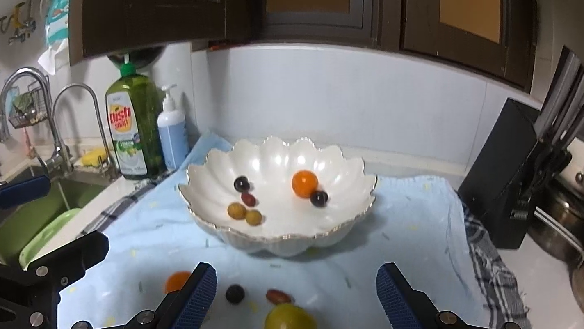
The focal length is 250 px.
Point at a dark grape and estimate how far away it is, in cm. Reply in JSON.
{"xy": [235, 293], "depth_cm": 25.2}
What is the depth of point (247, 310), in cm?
24.7
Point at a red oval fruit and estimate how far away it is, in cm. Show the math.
Pixel: (279, 296)
Edges: (265, 294), (293, 302)
Span in pixels = √((293 − 265)² + (302 − 294)²) = 29 px
Actual span ≈ 3.1 cm
Distance from the camera = focal length × actual span / span in pixels = 250 × 3.1 / 29 = 26.7 cm
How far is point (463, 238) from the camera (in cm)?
34.0
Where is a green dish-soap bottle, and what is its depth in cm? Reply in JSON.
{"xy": [133, 126], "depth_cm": 41.1}
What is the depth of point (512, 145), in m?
0.269
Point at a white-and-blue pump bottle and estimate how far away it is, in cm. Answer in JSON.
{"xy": [172, 136], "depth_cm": 45.6}
